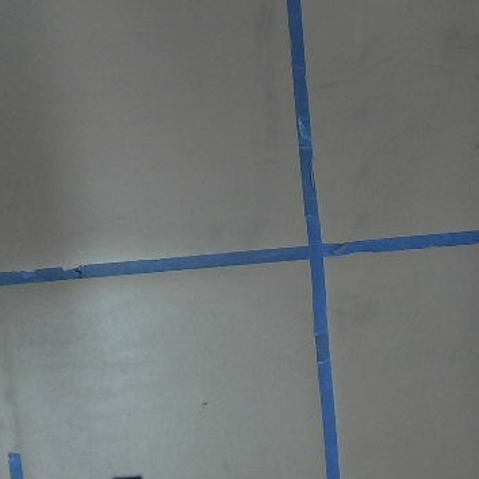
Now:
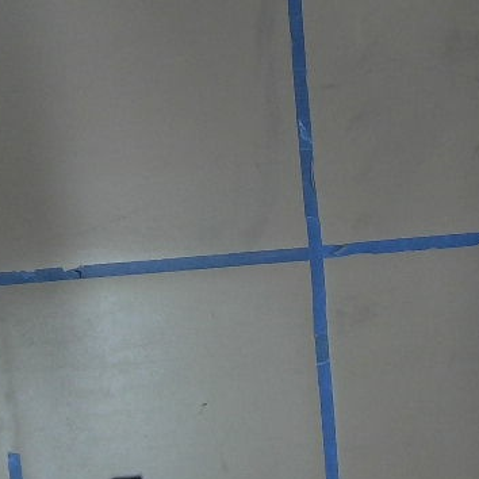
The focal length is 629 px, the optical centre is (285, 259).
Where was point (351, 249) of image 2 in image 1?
[350, 248]
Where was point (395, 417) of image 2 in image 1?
[396, 416]
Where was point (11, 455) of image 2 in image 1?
[12, 455]
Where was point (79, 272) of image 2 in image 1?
[79, 272]
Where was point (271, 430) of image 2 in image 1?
[271, 430]
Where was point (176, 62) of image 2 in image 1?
[175, 62]
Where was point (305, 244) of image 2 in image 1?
[305, 242]
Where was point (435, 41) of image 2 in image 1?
[434, 39]
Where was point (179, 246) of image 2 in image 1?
[178, 246]
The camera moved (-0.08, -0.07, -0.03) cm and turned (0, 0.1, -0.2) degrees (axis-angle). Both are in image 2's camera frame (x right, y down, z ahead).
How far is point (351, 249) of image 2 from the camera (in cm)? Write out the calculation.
Same point in image 1: (350, 248)
Lens distortion: small
Without the rotation = (350, 248) rotated by (0, -0.1, 0.2) degrees = (349, 248)
Shift in x = 349 - 351 = -2 px, too small to triangulate
Estimated depth ~ 47.2 cm
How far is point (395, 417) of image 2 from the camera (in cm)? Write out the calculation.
Same point in image 1: (396, 416)
Lens distortion: small
Without the rotation = (396, 416) rotated by (0, -0.1, 0.2) degrees = (394, 416)
Shift in x = 394 - 395 = -1 px, too small to triangulate
Estimated depth ~ 48.5 cm
